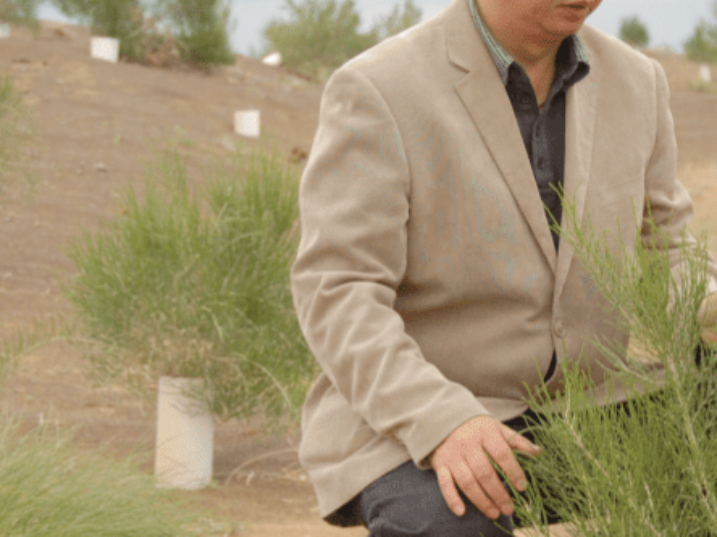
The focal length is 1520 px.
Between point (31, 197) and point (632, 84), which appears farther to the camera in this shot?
point (31, 197)

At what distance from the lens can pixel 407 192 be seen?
2868mm

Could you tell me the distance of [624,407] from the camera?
263 cm

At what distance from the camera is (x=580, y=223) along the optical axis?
8.76 ft

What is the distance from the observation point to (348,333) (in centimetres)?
274

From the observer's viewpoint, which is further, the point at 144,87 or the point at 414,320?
the point at 144,87

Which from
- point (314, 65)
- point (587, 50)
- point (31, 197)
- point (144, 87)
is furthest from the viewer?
point (314, 65)

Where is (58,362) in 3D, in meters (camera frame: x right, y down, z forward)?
(-1.65, 0.53, 8.70)

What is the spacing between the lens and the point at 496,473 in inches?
98.6

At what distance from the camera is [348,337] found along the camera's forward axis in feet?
8.97

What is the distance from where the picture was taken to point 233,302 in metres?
6.10

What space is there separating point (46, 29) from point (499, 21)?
24.1 m

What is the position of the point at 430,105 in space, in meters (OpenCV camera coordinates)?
(0.14, -0.31, 2.87)

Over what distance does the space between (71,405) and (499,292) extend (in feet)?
16.4

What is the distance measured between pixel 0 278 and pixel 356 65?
8.54 metres

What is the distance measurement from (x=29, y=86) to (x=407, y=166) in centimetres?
1626

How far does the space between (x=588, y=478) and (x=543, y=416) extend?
1.66 feet

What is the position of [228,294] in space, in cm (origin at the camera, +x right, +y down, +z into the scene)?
(-50, 10, 604)

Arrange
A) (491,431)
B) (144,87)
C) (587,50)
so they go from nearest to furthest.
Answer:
1. (491,431)
2. (587,50)
3. (144,87)

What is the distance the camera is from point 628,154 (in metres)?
2.99

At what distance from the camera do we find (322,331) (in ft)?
9.18

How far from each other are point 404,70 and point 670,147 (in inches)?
25.7

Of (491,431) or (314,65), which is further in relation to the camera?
(314,65)
